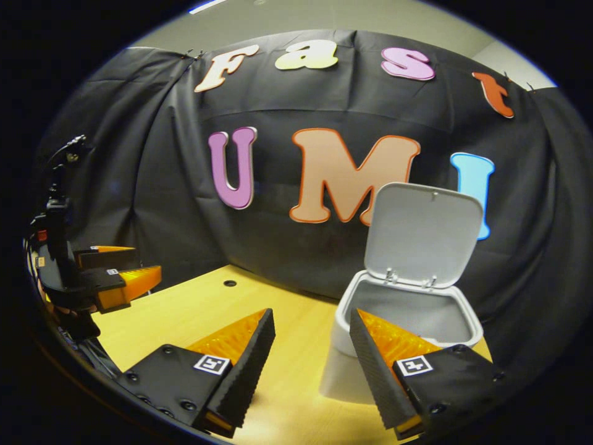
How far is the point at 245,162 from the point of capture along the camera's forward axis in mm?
584

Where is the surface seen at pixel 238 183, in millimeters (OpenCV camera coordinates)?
(-190, -144, 615)

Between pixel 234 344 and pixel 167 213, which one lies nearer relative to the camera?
pixel 234 344

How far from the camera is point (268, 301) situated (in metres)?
0.612

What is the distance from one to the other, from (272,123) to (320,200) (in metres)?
0.317

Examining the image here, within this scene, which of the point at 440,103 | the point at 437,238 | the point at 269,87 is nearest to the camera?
the point at 437,238

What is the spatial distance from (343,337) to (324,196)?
0.426 meters

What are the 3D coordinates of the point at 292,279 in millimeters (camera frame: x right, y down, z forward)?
(-17, 229, 684)

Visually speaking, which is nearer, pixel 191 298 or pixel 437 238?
pixel 437 238

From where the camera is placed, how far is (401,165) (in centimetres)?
46.7

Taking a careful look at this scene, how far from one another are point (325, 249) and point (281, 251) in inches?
5.93

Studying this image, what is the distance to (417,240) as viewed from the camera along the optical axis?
28.7 cm

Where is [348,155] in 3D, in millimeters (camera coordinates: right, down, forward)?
(136, -208, 496)

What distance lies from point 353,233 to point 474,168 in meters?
0.463

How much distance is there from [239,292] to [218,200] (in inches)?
14.96

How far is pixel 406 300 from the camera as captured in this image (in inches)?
12.02

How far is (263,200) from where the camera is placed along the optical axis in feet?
2.027

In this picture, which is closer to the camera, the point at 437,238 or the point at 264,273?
the point at 437,238

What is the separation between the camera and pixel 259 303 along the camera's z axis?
0.597 m

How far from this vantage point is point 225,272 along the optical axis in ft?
2.604

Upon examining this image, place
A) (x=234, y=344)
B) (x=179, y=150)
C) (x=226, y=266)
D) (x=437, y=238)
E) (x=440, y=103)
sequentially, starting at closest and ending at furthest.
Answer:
(x=234, y=344) → (x=437, y=238) → (x=440, y=103) → (x=179, y=150) → (x=226, y=266)

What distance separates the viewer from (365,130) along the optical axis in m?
0.470

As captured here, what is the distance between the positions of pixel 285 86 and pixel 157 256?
0.849m
